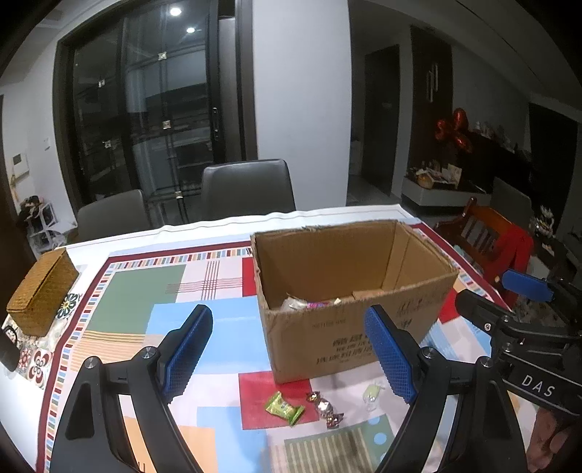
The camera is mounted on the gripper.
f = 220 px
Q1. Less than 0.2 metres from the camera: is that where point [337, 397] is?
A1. no

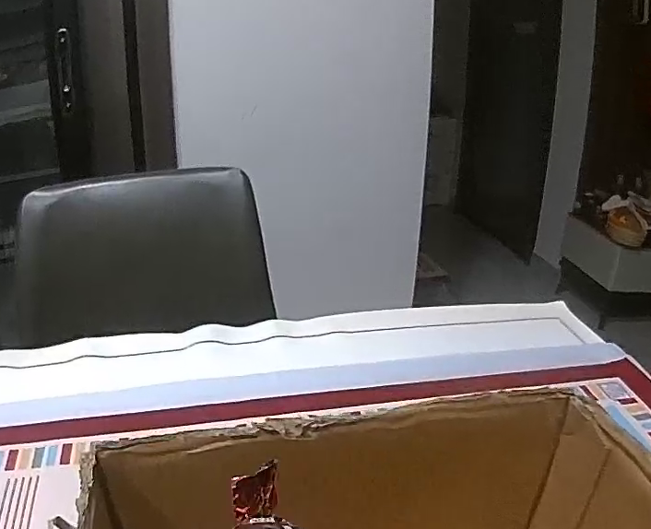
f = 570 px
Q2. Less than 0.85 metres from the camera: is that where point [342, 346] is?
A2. yes

